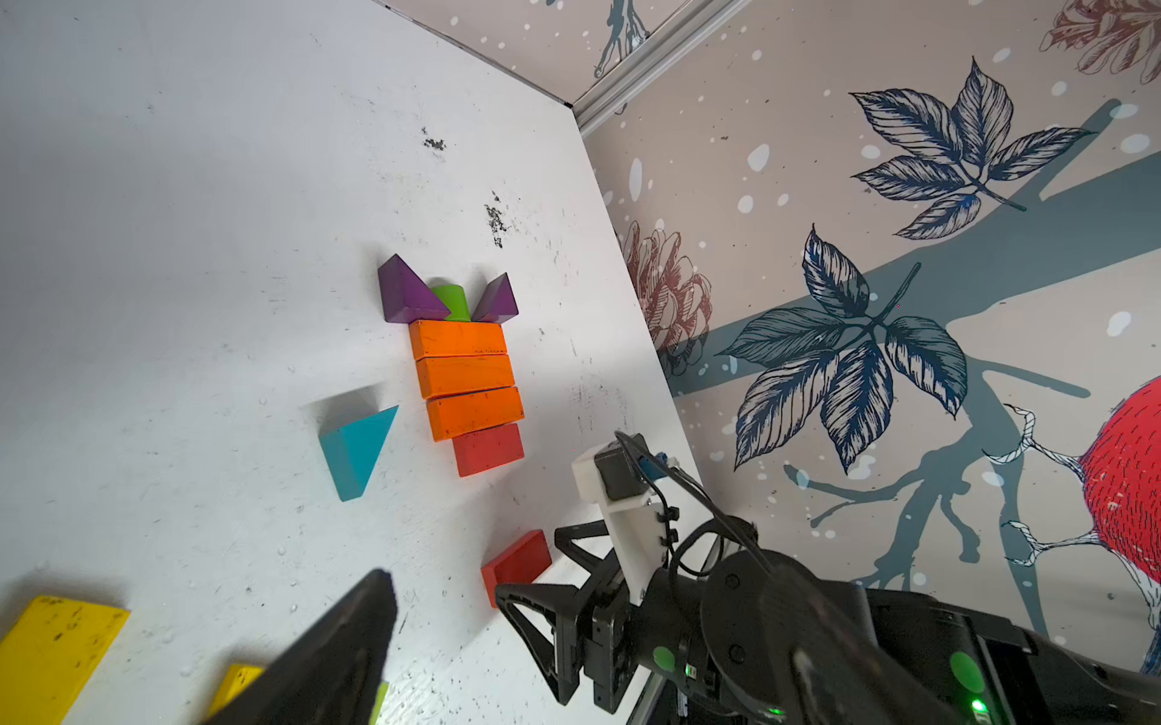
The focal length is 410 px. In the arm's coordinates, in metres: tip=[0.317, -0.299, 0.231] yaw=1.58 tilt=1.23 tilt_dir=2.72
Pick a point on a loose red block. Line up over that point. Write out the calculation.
Loose red block: at (516, 560)
Going straight down, the gripper lands at: (262, 607)
Error right in the image ≈ 0.163 m
Error up in the image ≈ 0.034 m
Image right, in the arm's axes = (cos(yaw), sin(yaw)) = (cos(1.58), sin(1.58)) = (-0.009, 1.000)
Image up, in the arm's axes = (-sin(yaw), cos(yaw)) = (-1.000, -0.009)
Move = error right × image right + error up × image up = 0.163 × (-0.009, 1.000) + 0.034 × (-1.000, -0.009) = (-0.035, 0.163) m
Goal = tip + move = (0.317, -0.299) + (-0.035, 0.163) = (0.282, -0.136) m
Distance to move = √((-0.035)² + 0.163²) = 0.167 m
Lined up to begin with (within 0.02 m)? 0.167 ≥ 0.02, so no
